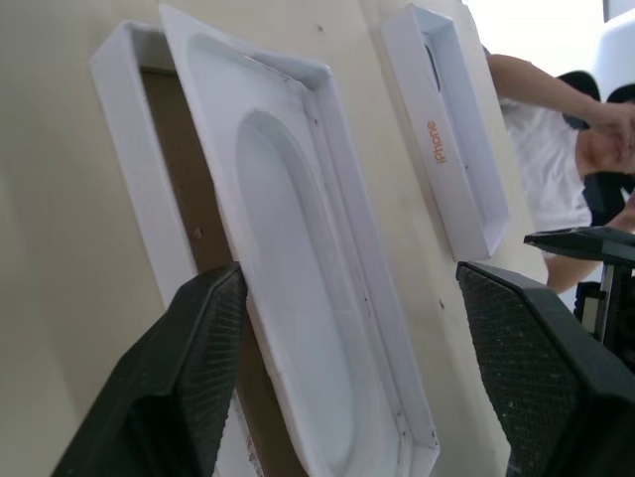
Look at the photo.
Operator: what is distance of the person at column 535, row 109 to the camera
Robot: approximately 0.893 m
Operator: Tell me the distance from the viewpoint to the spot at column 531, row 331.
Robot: approximately 0.068 m
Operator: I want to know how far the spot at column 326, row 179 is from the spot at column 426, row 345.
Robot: approximately 0.132 m
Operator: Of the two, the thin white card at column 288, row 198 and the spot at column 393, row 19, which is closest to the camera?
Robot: the thin white card at column 288, row 198
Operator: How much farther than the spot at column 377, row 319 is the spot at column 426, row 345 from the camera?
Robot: approximately 0.065 m
